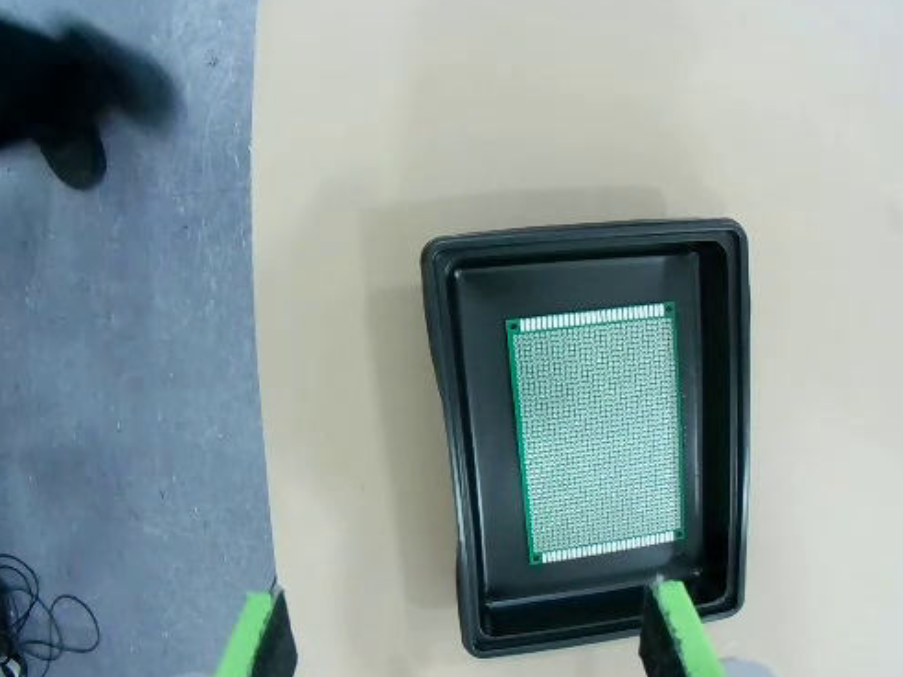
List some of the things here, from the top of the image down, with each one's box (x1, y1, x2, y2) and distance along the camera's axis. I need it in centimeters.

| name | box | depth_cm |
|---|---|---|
| black plastic tray | [421, 221, 749, 657] | 28.6 |
| green perforated circuit board | [506, 302, 684, 563] | 30.1 |

